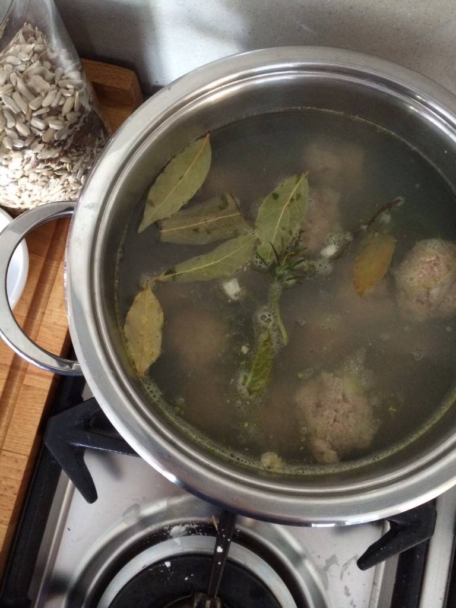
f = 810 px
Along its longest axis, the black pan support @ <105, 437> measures 24.5 cm.
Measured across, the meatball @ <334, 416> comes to 5.0 cm.
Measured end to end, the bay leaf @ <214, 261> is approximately 6.4 cm.
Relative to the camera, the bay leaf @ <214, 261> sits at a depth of 49.8 cm.
